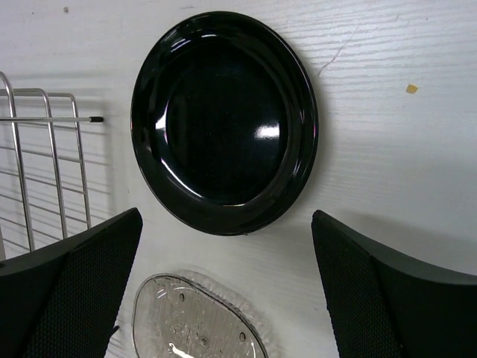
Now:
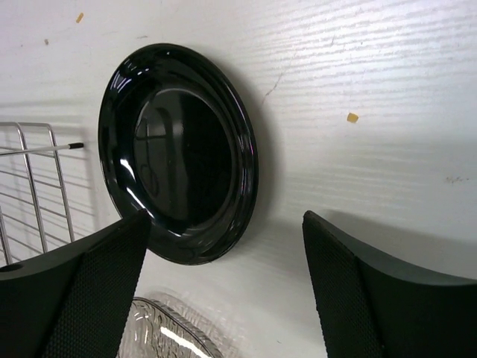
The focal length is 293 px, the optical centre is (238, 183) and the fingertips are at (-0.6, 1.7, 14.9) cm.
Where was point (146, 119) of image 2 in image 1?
[188, 88]
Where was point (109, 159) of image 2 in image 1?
[144, 126]
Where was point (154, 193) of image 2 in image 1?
[190, 166]
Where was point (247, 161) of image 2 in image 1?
[306, 133]
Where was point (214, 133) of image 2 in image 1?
[266, 105]
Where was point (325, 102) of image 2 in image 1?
[384, 74]
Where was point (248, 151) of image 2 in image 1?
[309, 123]
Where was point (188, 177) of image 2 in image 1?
[231, 149]
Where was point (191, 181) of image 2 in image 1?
[234, 153]
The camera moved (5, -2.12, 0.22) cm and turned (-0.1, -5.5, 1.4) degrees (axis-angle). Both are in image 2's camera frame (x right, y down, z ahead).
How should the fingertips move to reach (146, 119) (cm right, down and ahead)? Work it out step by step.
Same point in image 1: (188, 88)
Lens distortion: small
Corrected for the turn = (188, 88) rotated by (0.1, 5.5, -1.4) degrees = (214, 89)
Parallax in x = 214 - 146 = 68 px
Pixels from centre = 214 - 238 = -24 px
Depth = (focal length × move right - pixels from centre × move ahead) / parallax = (293 × 5 - (-24) × 0.22) / 68 = (1465 - (-5.28)) / 68 = 1470.28 / 68 = 21.6 cm
Right of the camera = (x - centre x) × depth / focal length = (146 - 238) × 21.6 / 293 = -6.8 cm
Down from the camera = (y - centre y) × depth / focal length = (119 - 183) × 21.6 / 293 = -4.7 cm
Offset = (right, down, depth) - fingertips = (-6.8, -4.7, 21.6) - (-0.6, 1.7, 14.9) = (-6.2, -6.4, 6.7) cm
Between the fingers? no
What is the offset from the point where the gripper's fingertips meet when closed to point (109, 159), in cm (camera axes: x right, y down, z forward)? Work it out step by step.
Same point in image 1: (144, 126)
Lens distortion: small
Corrected for the turn = (144, 126) rotated by (0.1, 5.5, -1.4) degrees = (173, 129)
Parallax in x = 173 - 109 = 64 px
Pixels from centre = 173 - 238 = -65 px
Depth = (focal length × move right - pixels from centre × move ahead) / parallax = (293 × 5 - (-65) × 0.22) / 64 = (1465 - (-14.3)) / 64 = 1479.3 / 64 = 23.1 cm
Right of the camera = (x - centre x) × depth / focal length = (109 - 238) × 23.1 / 293 = -10.2 cm
Down from the camera = (y - centre y) × depth / focal length = (159 - 183) × 23.1 / 293 = -1.9 cm
Offset = (right, down, depth) - fingertips = (-10.2, -1.9, 23.1) - (-0.6, 1.7, 14.9) = (-9.6, -3.6, 8.2) cm
Between the fingers? no
